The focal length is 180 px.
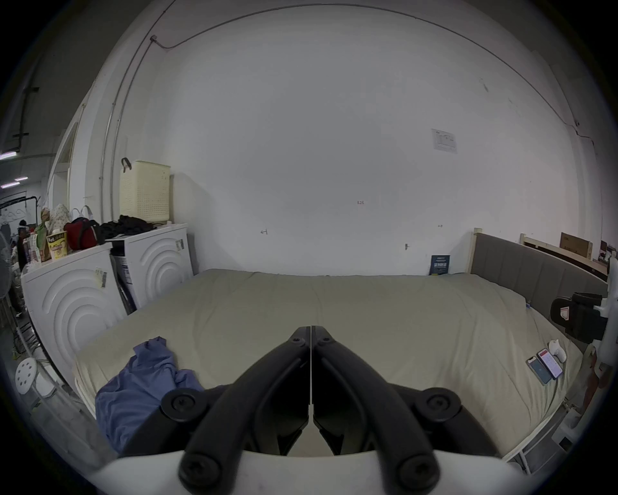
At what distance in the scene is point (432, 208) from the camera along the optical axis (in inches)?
42.52

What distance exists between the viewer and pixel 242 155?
44.63 inches

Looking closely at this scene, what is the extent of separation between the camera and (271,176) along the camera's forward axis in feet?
3.778

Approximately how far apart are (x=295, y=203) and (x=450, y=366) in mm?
1160

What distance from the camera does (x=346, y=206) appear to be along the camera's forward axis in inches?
45.13

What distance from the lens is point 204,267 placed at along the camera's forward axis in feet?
4.468

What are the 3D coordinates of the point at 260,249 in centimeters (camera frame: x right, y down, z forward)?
(-34.7, 1.2, 127.0)

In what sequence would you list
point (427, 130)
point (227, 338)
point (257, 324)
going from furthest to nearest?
point (427, 130) → point (257, 324) → point (227, 338)

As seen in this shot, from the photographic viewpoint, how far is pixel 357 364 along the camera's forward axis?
0.218 feet

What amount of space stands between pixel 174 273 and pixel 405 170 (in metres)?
1.714

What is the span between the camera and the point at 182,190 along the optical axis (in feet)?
4.056

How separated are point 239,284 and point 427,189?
1.365 m

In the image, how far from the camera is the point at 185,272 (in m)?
1.145

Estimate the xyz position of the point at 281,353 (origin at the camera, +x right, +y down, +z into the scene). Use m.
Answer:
(-0.013, 0.050, 0.077)

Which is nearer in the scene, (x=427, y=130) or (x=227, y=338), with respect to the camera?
(x=227, y=338)

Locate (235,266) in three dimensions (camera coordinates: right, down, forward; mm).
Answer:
(-567, 136, 1321)

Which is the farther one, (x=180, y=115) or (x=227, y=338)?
(x=180, y=115)

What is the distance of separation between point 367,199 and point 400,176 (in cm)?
28.5

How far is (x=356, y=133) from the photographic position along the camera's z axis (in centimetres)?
103.3

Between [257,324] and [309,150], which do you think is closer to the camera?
[257,324]

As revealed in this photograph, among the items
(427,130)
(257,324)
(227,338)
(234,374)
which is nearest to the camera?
(234,374)

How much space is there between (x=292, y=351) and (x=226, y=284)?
1.031 meters

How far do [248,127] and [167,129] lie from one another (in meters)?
0.907
